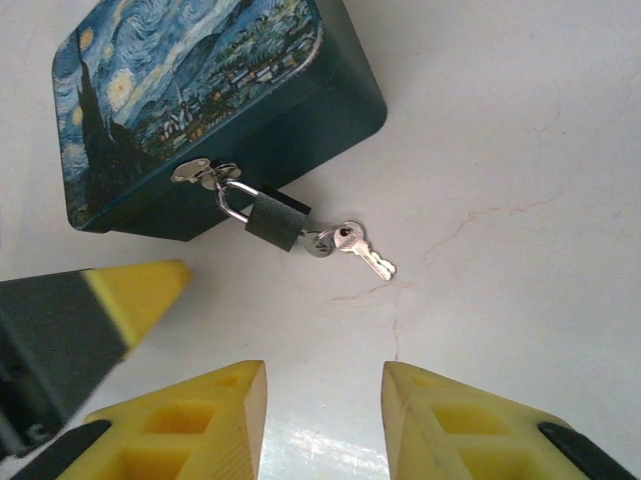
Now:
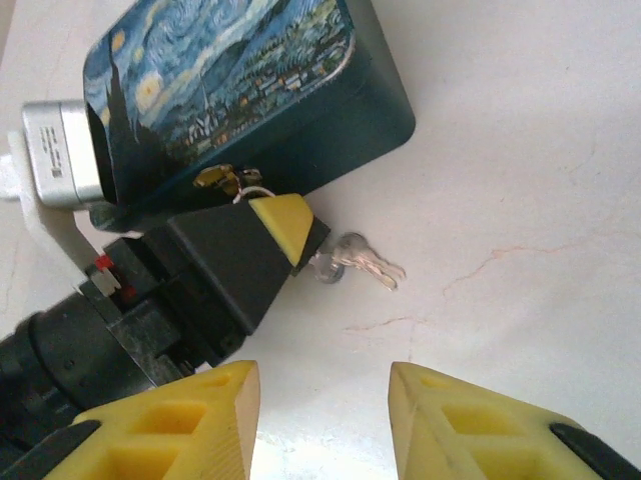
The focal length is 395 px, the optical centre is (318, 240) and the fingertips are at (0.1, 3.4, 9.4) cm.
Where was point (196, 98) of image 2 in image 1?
[169, 93]
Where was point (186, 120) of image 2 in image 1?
[160, 116]
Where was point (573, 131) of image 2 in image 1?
[539, 95]
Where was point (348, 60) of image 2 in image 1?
[316, 51]
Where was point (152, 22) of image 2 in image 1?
[120, 18]
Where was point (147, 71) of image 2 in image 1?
[118, 68]
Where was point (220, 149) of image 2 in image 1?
[195, 143]
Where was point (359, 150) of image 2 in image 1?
[335, 138]
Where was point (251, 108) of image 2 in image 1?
[225, 101]
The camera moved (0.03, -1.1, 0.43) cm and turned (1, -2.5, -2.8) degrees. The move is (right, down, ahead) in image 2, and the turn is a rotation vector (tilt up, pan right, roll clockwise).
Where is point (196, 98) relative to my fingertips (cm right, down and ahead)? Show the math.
Same point in image 1: (169, 93)
Lens distortion: small
With the camera's turn undone = (169, 93) rotated by (-1, 2.5, 2.8) degrees = (196, 96)
Disparity in y = 96 - 98 = -2 px, too small to triangulate
Estimated depth ~ 18.2 cm
Right of the camera = (x - centre x) * depth / focal length = (196 - 318) * 18.2 / 395 = -5.6 cm
Down from the camera = (y - centre y) * depth / focal length = (98 - 240) * 18.2 / 395 = -6.5 cm
From the fingertips = (right, down, depth) - fingertips = (-5.6, -6.5, 18.2) - (0.1, 3.4, 9.4) = (-5.7, -9.9, 8.8) cm
Between the fingers? no
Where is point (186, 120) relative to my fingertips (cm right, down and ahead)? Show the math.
Same point in image 1: (160, 116)
Lens distortion: small
With the camera's turn undone = (160, 116) rotated by (-1, 2.5, 2.8) degrees = (186, 118)
Disparity in y = 118 - 120 = -2 px, too small to triangulate
Estimated depth ~ 18.3 cm
Right of the camera = (x - centre x) * depth / focal length = (186 - 318) * 18.3 / 395 = -6.1 cm
Down from the camera = (y - centre y) * depth / focal length = (120 - 240) * 18.3 / 395 = -5.6 cm
From the fingertips = (right, down, depth) - fingertips = (-6.1, -5.6, 18.3) - (0.1, 3.4, 9.4) = (-6.2, -9.0, 8.9) cm
Between the fingers? no
